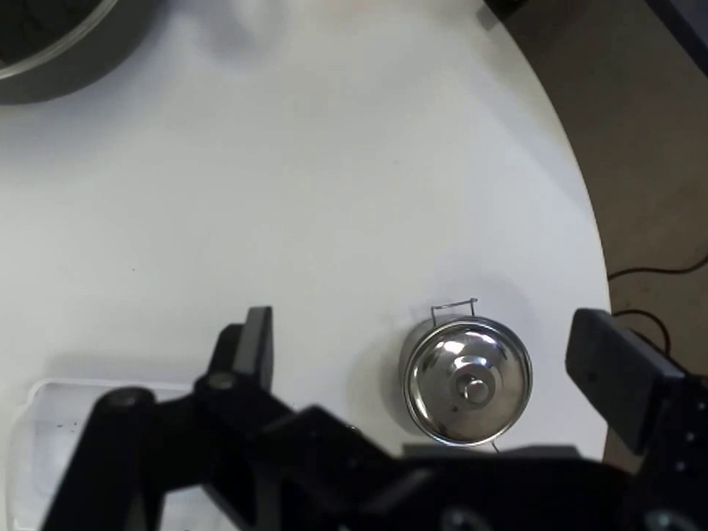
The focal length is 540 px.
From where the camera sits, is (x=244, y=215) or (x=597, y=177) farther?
(x=597, y=177)

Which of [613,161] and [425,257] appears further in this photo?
[613,161]

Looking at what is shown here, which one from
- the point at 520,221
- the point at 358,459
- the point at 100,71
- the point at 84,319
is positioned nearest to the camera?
the point at 358,459

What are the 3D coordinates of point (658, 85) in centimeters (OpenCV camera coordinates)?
(69.2, -41.1, 128.9)

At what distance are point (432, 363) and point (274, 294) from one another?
5.24 inches

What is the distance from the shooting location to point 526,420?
464 millimetres

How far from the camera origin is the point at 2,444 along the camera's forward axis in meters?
0.411

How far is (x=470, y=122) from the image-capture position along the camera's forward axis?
1.419 feet

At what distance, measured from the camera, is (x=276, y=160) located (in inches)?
16.47

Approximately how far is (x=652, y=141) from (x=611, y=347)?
4.424 ft

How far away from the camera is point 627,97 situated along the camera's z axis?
50.47 inches

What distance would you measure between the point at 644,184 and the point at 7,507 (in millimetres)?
1360

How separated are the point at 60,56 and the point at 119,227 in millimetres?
145

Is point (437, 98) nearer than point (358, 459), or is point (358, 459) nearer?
point (358, 459)

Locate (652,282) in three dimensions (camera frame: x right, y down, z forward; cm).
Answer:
(70.7, 4.1, 133.9)

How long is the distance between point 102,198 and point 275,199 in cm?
13.3

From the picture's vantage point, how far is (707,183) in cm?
133.0

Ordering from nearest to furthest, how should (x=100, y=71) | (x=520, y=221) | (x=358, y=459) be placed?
(x=358, y=459) → (x=100, y=71) → (x=520, y=221)

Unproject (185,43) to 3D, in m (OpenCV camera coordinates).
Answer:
(-0.127, -0.167, 0.400)

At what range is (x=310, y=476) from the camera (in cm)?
8.5

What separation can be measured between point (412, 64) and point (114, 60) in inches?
8.70

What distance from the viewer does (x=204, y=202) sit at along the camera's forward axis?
415mm

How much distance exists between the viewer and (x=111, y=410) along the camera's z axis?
0.101 m
